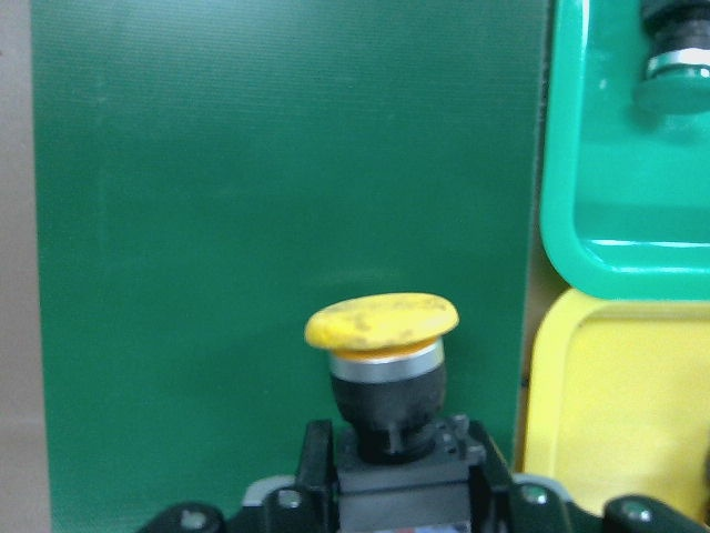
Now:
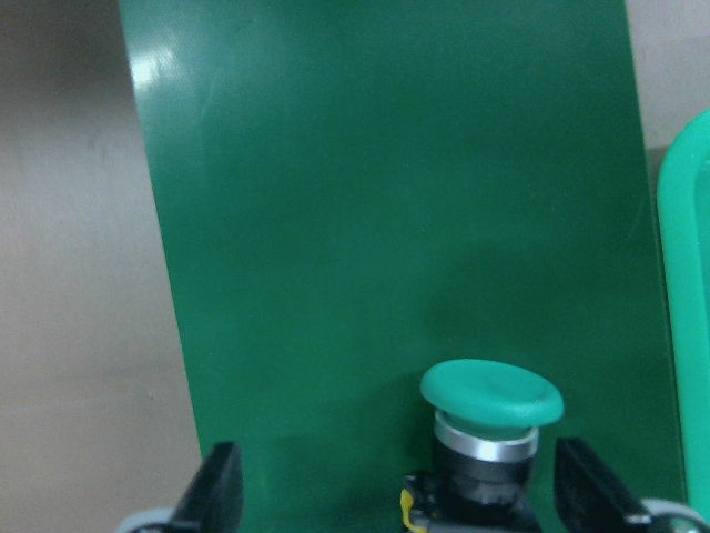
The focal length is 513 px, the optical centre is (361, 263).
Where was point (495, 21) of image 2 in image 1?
out of view
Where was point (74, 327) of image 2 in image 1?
out of view
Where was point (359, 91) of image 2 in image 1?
out of view
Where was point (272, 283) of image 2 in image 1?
out of view
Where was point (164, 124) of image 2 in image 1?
out of view
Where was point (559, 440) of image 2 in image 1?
on the gripper
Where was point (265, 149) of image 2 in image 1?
out of view
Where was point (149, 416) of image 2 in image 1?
out of view
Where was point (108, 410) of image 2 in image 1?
out of view
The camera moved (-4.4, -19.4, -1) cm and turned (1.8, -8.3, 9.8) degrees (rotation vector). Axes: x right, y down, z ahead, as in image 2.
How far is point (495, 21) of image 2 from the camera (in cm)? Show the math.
Match in image 1: out of view, so can't triangulate
Estimated depth ≈ 15.0 cm
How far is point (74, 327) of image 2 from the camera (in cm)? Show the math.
Match in image 1: out of view, so can't triangulate
Estimated depth ≈ 22.9 cm
